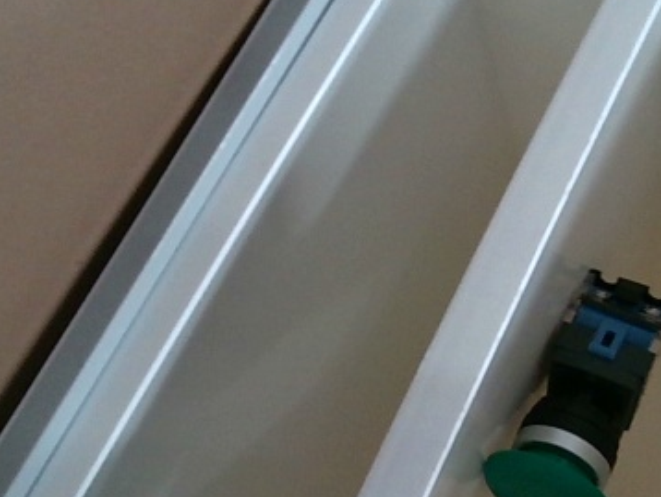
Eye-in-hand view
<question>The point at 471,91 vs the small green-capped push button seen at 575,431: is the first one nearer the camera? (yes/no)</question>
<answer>no</answer>
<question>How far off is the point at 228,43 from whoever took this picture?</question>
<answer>roughly 18.2 cm</answer>
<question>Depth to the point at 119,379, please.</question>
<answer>roughly 16.0 cm</answer>
